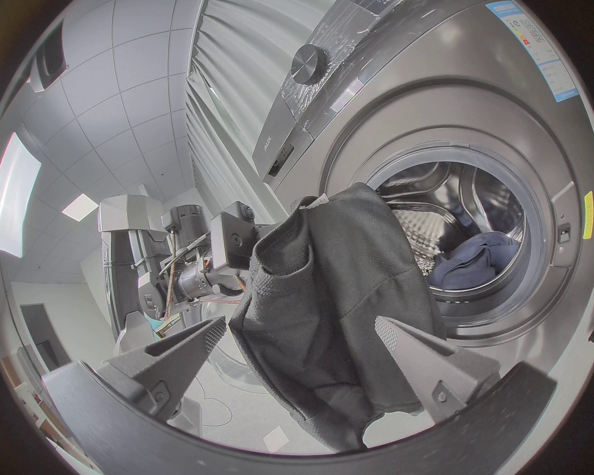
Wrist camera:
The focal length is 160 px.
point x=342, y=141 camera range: 21.1 cm
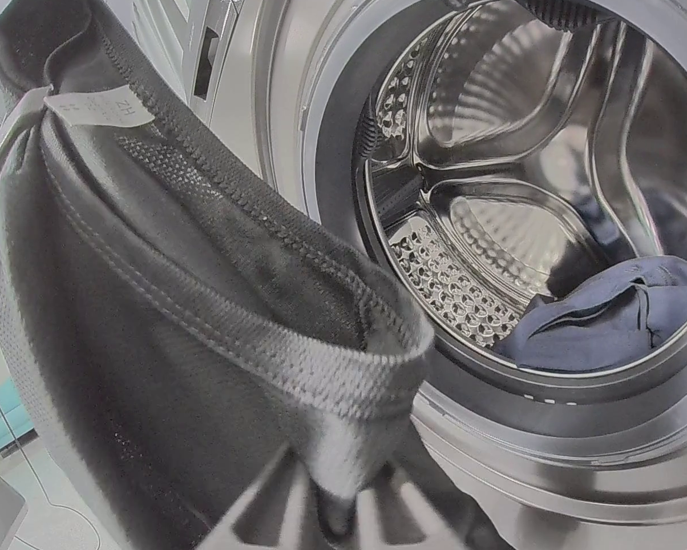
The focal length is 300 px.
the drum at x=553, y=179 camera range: 32.8 cm
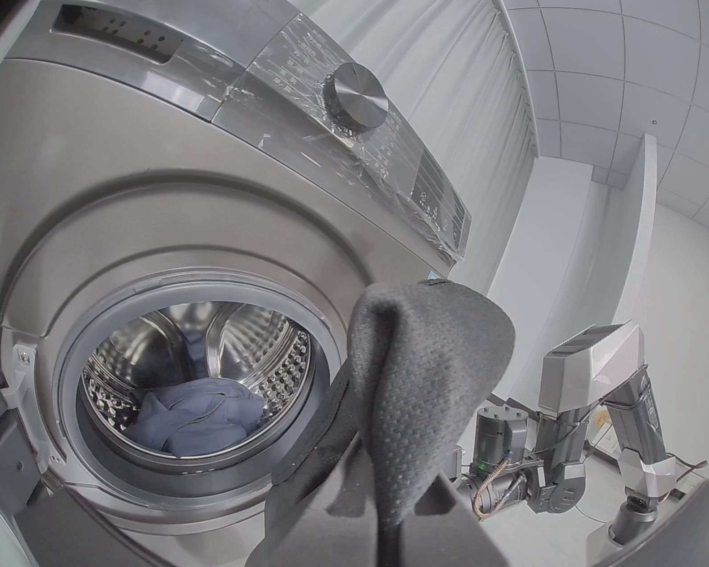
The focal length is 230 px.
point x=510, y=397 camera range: 187.0 cm
